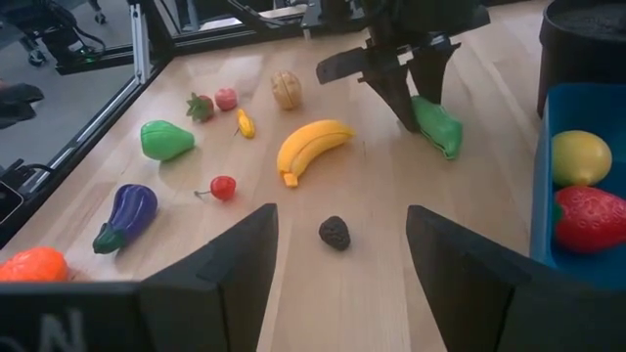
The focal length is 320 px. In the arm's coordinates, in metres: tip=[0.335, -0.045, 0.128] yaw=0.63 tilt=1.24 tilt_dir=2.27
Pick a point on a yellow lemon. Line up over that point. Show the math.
Yellow lemon: pixel (581, 157)
Spot straight below the gripper: below the image
Gap right in the image ≈ 0.176 m
Gap up in the image ≈ 0.116 m
Image right, in the arm's axes = (cos(yaw), sin(yaw)) = (cos(0.63), sin(0.63)) = (0.808, 0.589)
Image up, in the arm's axes = (-sin(yaw), cos(yaw)) = (-0.589, 0.808)
Move = gap right * image right + gap up * image up = 0.176 * (0.808, 0.589) + 0.116 * (-0.589, 0.808) = (0.074, 0.197) m
Target = tip + move = (0.335, -0.045) + (0.074, 0.197) = (0.409, 0.152) m
Distance to move = sqrt(0.074^2 + 0.197^2) = 0.210 m
Lined up before moving (within 0.02 m)? 0.210 >= 0.02, so no
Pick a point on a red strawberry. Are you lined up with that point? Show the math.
Red strawberry: pixel (589, 219)
Spot straight below the gripper: below the image
Gap right in the image ≈ 0.152 m
Gap up in the image ≈ 0.064 m
Image right, in the arm's axes = (cos(yaw), sin(yaw)) = (cos(0.63), sin(0.63)) = (0.808, 0.589)
Image up, in the arm's axes = (-sin(yaw), cos(yaw)) = (-0.589, 0.808)
Move = gap right * image right + gap up * image up = 0.152 * (0.808, 0.589) + 0.064 * (-0.589, 0.808) = (0.085, 0.141) m
Target = tip + move = (0.335, -0.045) + (0.085, 0.141) = (0.420, 0.096) m
Distance to move = sqrt(0.085^2 + 0.141^2) = 0.165 m
Lined up (within 0.02 m)? 0.165 >= 0.02, so no
